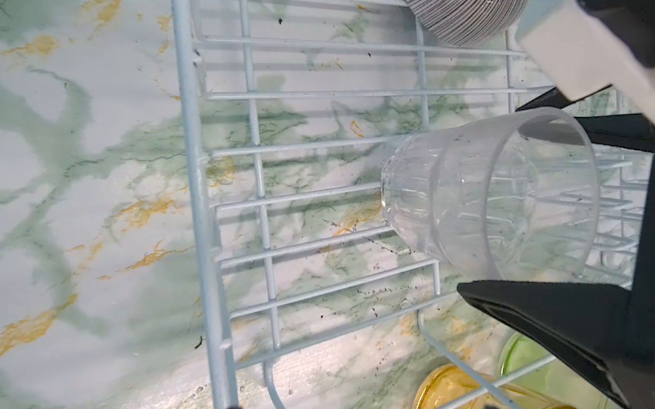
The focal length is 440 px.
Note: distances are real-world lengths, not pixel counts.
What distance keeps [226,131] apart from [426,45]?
0.497 feet

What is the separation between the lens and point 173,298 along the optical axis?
9.38 inches

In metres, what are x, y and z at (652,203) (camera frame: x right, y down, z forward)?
(0.105, 0.000, 0.135)

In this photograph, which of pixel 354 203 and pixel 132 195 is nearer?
pixel 132 195

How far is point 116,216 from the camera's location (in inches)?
8.78

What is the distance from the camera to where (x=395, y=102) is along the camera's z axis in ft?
0.957

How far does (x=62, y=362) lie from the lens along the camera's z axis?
21.8 cm

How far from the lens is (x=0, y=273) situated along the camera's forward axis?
205 mm

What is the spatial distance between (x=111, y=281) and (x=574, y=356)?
210 millimetres

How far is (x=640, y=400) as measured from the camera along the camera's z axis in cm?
13.9

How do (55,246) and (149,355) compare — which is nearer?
(55,246)

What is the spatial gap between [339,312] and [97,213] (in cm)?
14.7

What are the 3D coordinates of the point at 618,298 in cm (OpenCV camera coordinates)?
(9.0, 2.7, 13.1)

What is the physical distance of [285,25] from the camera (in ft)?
0.831

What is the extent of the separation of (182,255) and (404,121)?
0.160 metres

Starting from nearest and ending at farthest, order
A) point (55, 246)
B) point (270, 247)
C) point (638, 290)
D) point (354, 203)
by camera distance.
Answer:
point (638, 290), point (55, 246), point (270, 247), point (354, 203)

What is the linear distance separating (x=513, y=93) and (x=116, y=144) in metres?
0.285

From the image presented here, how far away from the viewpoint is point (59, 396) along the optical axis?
0.219 meters

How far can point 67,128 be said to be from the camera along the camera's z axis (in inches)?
8.30

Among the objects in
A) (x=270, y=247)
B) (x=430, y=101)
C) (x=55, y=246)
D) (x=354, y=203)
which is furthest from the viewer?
(x=430, y=101)

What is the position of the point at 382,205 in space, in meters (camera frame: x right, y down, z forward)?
(0.037, 0.000, 0.282)

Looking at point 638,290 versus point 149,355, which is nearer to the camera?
point 638,290
